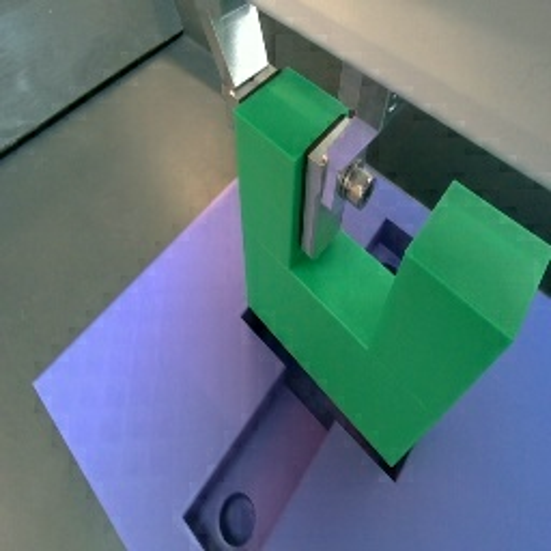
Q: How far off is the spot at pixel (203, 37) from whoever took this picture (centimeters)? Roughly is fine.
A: The camera is 40 centimeters from the spot at pixel (203, 37).
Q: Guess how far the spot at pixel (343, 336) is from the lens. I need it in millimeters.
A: Estimated at 141 millimeters.
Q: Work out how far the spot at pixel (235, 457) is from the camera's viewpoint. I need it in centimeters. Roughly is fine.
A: Looks like 18 centimeters.
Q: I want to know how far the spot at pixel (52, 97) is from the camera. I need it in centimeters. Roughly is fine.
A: Around 35 centimeters.
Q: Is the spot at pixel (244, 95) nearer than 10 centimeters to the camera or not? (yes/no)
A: No.
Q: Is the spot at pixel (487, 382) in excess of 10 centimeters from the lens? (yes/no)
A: Yes.
